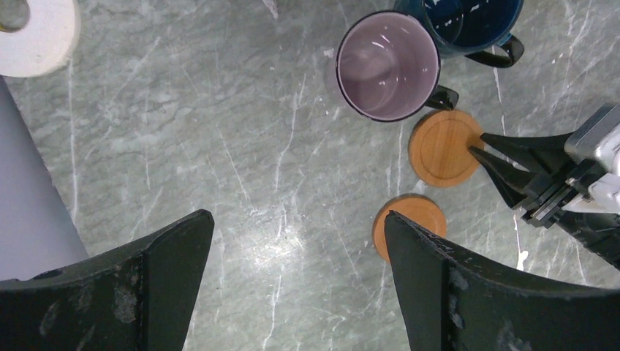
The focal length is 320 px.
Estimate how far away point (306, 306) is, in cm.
39.6
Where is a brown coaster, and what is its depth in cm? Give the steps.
Pixel: (444, 164)
Edges: (408, 151), (483, 146)
Size in the image = √((483 - 408)² + (151 - 146)²) = 75 px
Real size ≈ 9.1 cm
Distance = focal length · real size / size in the image = 320 · 9.1 / 75 = 38.8 cm
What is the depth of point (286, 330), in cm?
40.0
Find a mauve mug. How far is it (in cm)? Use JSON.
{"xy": [384, 63], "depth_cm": 33.8}
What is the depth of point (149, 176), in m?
0.344
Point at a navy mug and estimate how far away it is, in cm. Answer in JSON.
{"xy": [468, 25], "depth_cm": 32.1}
